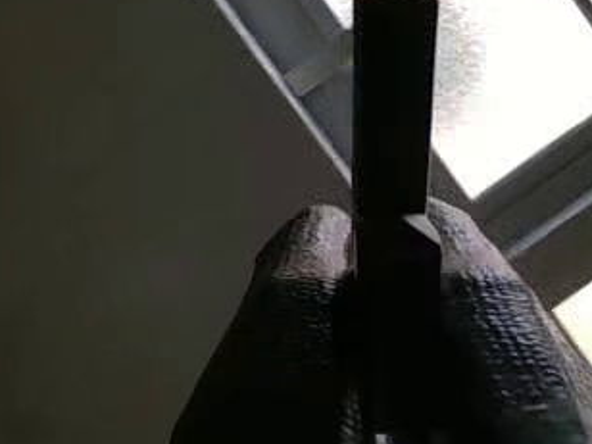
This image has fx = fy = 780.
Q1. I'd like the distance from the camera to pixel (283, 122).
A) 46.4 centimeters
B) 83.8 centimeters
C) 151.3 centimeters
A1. A

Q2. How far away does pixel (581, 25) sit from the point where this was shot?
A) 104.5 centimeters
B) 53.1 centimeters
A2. B

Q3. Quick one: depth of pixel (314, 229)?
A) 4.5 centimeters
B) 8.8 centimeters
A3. B

